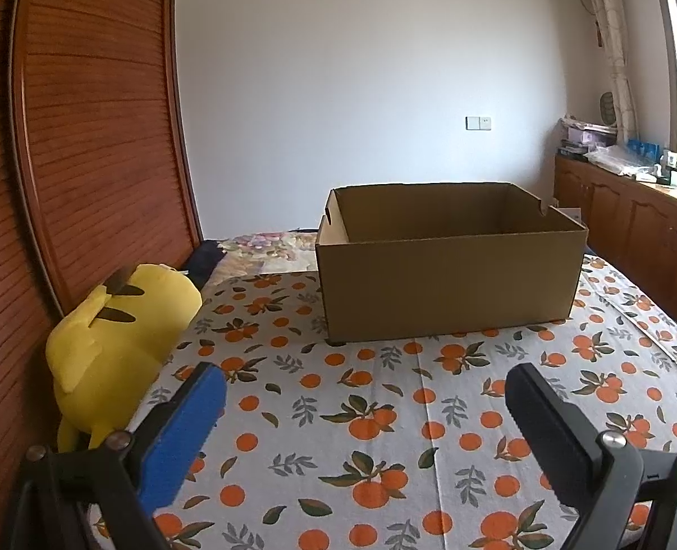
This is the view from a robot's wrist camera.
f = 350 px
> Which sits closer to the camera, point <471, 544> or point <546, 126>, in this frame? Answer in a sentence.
Of point <546, 126> and point <471, 544>, the one nearer the lens is point <471, 544>.
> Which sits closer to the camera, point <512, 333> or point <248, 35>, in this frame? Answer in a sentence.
Of point <248, 35> and point <512, 333>, the one nearer the lens is point <512, 333>.
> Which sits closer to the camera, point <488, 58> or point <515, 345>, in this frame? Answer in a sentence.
Of point <515, 345> and point <488, 58>, the one nearer the lens is point <515, 345>.
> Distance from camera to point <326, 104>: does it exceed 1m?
yes
